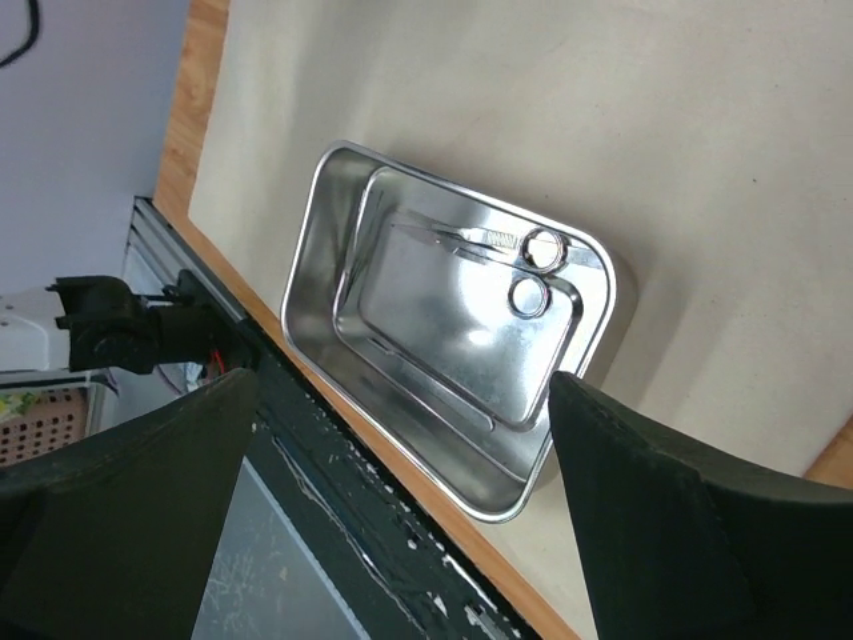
Query: What is the Euclidean distance from the gripper fingertips to the shiny rectangular steel tray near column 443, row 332?
1: 288 mm 2: 198 mm
Result: 2
